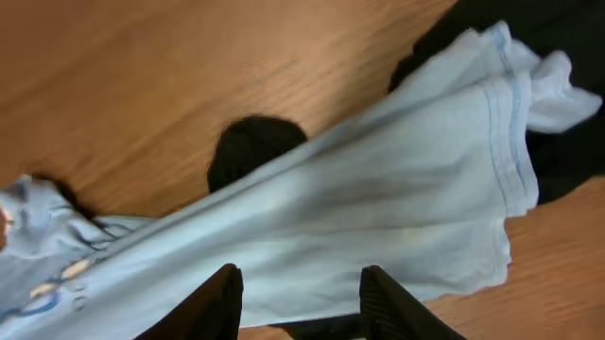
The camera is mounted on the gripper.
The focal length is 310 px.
| jaw tip to the black cloth near column 555, row 25 distance (centimeters) | 33.5 |
